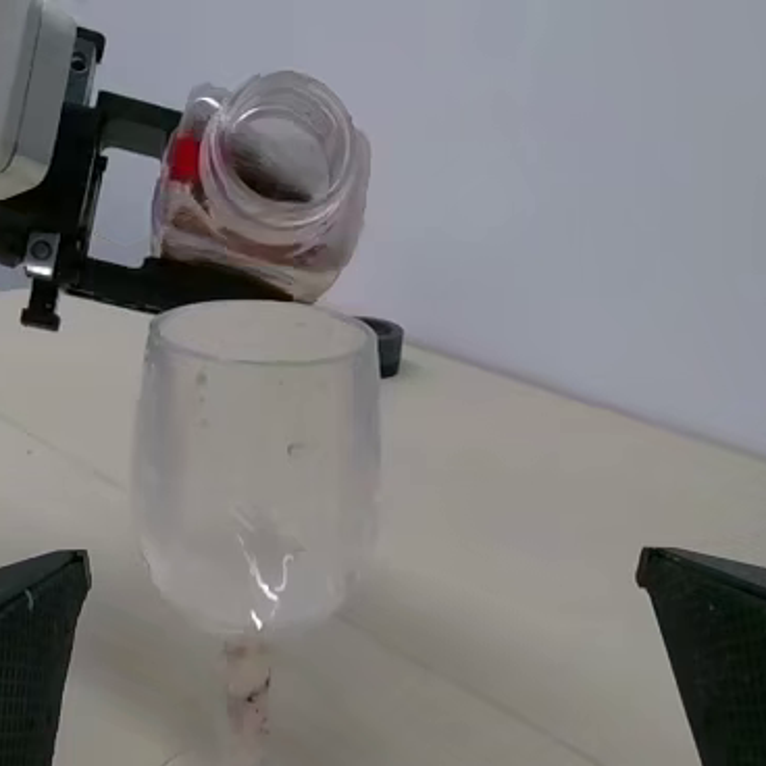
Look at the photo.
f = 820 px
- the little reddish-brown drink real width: 5 centimetres
